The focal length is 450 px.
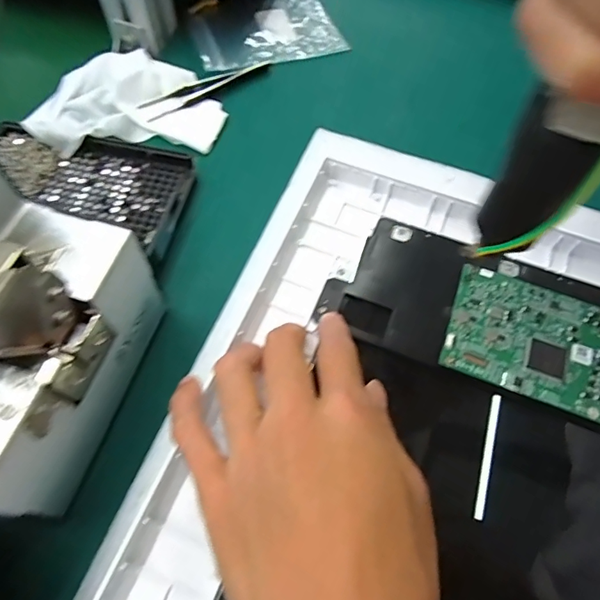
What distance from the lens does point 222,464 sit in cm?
17.7

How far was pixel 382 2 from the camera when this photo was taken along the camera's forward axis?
437 mm

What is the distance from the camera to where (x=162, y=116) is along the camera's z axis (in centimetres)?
34.5

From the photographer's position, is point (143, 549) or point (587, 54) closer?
point (587, 54)

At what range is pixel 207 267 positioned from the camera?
306mm

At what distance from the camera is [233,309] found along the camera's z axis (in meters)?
0.267

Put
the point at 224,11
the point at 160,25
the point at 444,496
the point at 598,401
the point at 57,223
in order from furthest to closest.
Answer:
1. the point at 444,496
2. the point at 224,11
3. the point at 160,25
4. the point at 598,401
5. the point at 57,223

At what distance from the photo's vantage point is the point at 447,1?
43.6 cm

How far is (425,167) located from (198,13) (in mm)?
259

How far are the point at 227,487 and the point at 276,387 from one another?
0.042 meters

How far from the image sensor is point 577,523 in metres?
0.384

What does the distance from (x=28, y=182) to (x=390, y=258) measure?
0.240m

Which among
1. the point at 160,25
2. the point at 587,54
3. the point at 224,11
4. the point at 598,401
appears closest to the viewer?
the point at 587,54

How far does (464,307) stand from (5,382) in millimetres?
226

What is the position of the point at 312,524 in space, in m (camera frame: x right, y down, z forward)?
(0.004, 0.072, 0.143)

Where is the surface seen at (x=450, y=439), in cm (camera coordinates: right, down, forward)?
(16.1, 14.9, 47.6)

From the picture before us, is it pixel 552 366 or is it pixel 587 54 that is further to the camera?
pixel 552 366

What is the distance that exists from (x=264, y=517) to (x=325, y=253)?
16.7cm

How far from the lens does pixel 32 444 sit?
172mm

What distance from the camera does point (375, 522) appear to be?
0.479ft

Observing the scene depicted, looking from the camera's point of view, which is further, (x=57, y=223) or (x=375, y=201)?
(x=375, y=201)

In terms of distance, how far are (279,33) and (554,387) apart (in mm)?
372

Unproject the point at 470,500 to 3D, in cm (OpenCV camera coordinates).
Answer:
(17.3, 20.3, 45.2)
